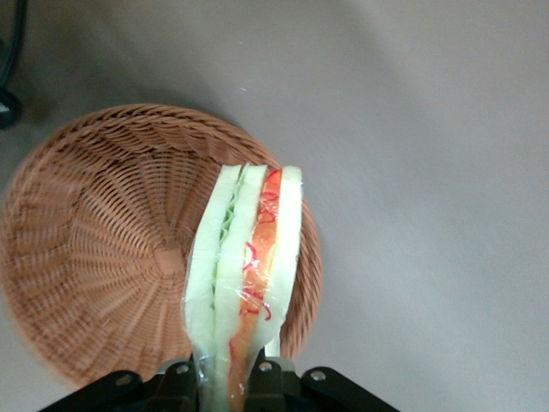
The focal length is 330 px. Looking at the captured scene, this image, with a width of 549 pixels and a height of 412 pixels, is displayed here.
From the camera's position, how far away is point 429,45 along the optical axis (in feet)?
1.021

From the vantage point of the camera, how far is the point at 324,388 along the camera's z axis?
0.101m

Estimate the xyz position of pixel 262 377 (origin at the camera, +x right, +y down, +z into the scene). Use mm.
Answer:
(-5, 54, 108)

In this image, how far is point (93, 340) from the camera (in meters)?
0.318

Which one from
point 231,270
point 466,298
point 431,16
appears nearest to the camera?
point 231,270

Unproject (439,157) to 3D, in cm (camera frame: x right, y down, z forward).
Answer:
(16.0, -5.2, 32.6)

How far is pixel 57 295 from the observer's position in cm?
30.7

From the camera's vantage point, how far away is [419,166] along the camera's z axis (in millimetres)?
327

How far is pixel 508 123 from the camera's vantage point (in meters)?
0.321

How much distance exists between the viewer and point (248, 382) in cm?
10.7

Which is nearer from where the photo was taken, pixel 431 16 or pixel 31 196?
pixel 31 196

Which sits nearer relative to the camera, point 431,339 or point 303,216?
point 303,216

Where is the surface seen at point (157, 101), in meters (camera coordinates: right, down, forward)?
(-0.116, -0.106, 0.322)

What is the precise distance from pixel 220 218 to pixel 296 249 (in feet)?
0.113

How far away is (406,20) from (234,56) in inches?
6.45

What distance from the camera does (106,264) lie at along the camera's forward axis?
32.9 centimetres

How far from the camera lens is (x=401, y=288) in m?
0.345

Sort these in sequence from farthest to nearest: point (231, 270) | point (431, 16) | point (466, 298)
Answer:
point (466, 298) → point (431, 16) → point (231, 270)

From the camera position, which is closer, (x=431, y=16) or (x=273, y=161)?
(x=273, y=161)

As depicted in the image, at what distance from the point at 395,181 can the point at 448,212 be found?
0.063m

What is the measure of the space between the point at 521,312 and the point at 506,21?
0.288m

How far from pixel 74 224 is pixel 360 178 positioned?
0.280 metres

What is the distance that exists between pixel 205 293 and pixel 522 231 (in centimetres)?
34.8
